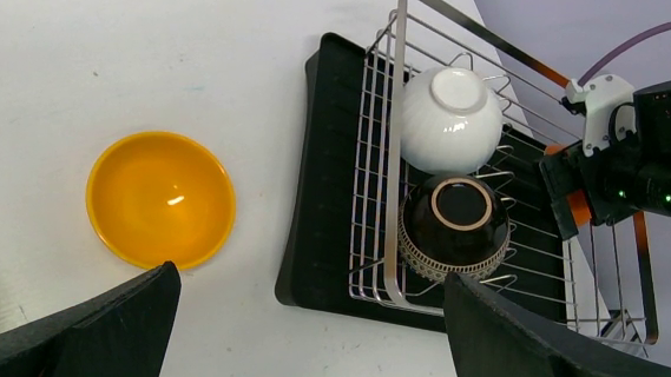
From the camera's own point of view, is the yellow-orange bowl at <160, 198> toward its left or right? -> left
If the yellow-orange bowl at <160, 198> were pushed directly away from the centre of the photo, which way would it move in the image, right or left? -> left
